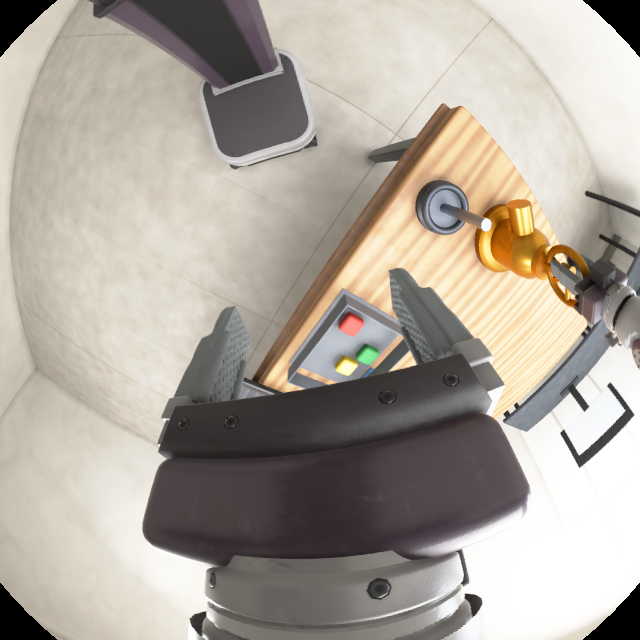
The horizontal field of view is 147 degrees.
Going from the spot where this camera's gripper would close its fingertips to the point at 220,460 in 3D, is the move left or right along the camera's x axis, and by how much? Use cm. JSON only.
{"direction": "left", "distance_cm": 2.3}

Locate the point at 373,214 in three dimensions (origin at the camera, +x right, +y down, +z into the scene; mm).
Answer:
(108, -213, 466)

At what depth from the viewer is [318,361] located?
61.8 centimetres

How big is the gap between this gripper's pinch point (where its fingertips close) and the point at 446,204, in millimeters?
393

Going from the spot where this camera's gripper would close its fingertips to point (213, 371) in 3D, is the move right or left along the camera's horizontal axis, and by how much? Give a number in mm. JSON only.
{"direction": "left", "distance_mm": 44}

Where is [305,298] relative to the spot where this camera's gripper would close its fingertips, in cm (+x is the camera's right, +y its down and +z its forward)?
(-3.1, -4.2, 42.7)

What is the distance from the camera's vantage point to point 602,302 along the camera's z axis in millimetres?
180

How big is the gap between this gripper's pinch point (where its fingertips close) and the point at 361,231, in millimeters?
384

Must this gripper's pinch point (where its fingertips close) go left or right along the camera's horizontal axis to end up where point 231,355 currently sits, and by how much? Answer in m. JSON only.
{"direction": "left", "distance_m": 0.045}

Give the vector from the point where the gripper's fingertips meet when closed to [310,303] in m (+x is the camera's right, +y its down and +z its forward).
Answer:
(-0.019, -0.031, 0.435)

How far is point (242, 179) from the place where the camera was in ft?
3.264

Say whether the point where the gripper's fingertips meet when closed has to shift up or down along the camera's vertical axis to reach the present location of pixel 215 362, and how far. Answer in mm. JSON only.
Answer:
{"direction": "down", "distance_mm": 28}

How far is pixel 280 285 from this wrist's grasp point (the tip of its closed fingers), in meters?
1.188

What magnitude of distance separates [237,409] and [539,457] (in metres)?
2.333

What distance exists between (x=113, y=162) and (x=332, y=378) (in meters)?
1.544

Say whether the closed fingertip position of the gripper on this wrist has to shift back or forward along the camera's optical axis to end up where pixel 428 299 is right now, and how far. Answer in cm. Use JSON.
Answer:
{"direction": "back", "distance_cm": 4.7}

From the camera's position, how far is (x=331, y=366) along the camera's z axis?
62.9 cm

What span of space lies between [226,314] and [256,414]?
91mm

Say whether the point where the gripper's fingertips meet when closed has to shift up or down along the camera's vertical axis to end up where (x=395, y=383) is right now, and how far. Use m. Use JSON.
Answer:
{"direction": "down", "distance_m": 0.025}

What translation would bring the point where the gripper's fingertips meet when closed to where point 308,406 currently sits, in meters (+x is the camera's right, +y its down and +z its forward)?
(0.000, 0.031, -0.090)
